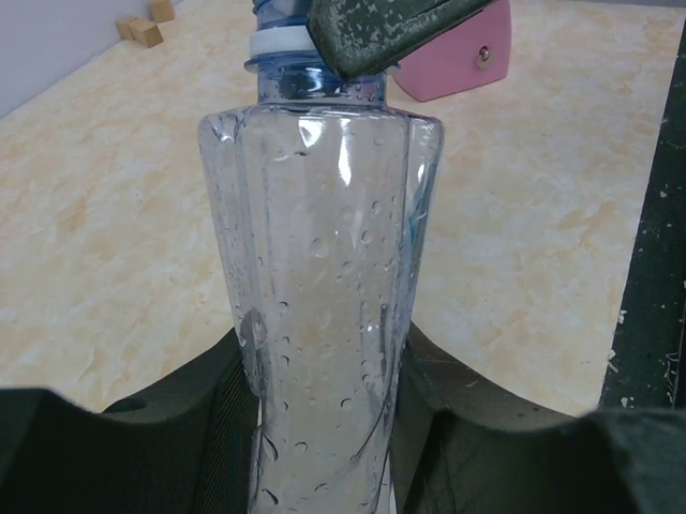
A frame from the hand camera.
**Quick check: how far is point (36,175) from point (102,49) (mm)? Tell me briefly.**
Close to 290 millimetres.

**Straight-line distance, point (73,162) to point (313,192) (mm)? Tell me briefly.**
Looks like 504 millimetres.

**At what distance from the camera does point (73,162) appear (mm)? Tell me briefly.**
487 millimetres.

